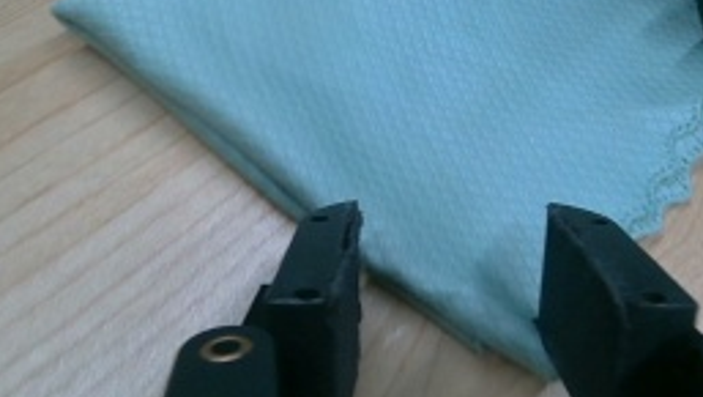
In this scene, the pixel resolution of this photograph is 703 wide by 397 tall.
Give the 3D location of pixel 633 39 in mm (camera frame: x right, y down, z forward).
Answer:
(73, -41, 150)

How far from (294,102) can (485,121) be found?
0.142 feet

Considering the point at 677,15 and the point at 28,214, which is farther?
the point at 677,15

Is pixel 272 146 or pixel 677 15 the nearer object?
pixel 272 146

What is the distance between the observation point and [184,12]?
13.8 cm

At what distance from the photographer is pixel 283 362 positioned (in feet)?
0.235

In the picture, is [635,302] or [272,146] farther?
[272,146]

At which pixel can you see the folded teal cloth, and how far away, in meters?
[417,67], 0.141 meters

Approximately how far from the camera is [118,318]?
0.108 m

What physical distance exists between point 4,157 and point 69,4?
37mm

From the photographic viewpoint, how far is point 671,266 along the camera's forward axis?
11.8 cm

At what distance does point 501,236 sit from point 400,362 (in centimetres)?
3.4

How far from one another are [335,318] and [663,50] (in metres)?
0.125

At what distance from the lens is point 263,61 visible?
136 mm

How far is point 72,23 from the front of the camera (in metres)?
0.137

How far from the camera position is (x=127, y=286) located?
4.40 inches

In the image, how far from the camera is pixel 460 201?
12.4 centimetres

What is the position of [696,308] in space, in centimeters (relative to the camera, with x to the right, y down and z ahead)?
(4.0, 1.3, 6.5)
